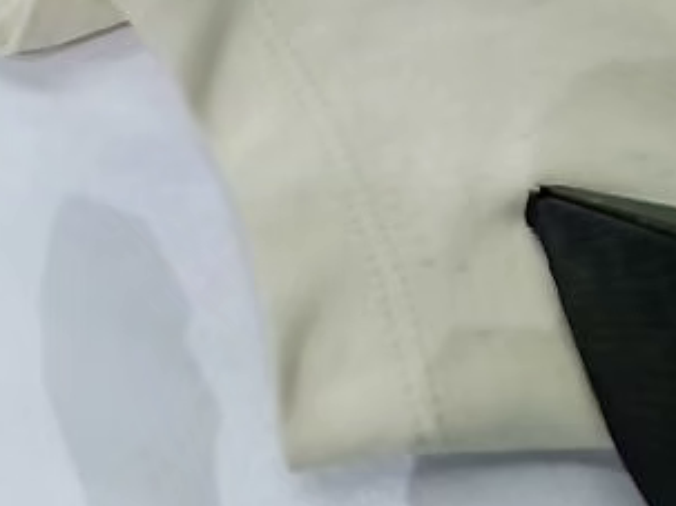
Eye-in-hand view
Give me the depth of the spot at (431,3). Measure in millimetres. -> 107
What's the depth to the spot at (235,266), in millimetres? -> 124
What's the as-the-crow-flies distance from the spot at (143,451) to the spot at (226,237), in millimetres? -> 41
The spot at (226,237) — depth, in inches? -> 5.0
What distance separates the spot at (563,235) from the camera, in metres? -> 0.091
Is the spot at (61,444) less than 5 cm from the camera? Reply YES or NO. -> NO
